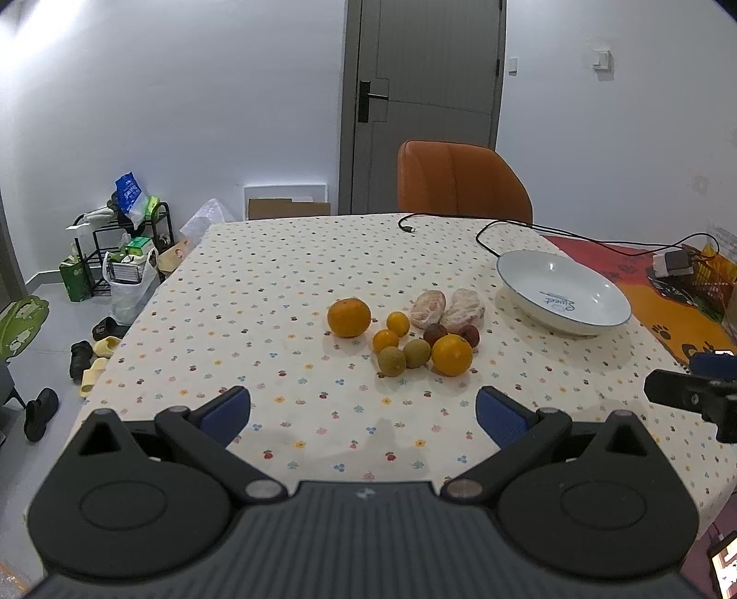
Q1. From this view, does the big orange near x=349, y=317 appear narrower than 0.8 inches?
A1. no

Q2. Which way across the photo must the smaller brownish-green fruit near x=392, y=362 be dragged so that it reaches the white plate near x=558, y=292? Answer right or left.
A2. right

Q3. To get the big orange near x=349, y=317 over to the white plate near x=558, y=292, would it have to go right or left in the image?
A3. right

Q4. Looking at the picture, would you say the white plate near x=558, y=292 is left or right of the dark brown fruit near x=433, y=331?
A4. right

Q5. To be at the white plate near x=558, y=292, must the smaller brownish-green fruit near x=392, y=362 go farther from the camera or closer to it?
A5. farther

